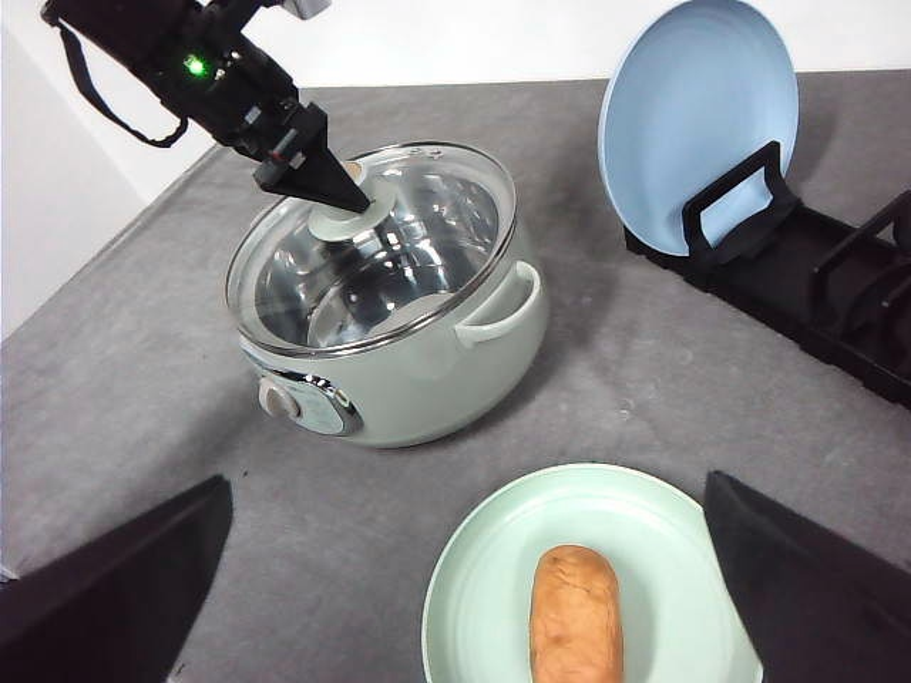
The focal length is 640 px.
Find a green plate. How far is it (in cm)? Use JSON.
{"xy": [685, 636], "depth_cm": 37.8}
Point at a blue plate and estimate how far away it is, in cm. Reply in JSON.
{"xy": [703, 88], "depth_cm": 53.7}
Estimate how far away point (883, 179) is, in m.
0.575
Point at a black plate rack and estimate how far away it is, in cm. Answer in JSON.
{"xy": [823, 281], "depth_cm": 45.0}
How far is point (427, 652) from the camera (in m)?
0.395
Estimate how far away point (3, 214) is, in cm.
138.9
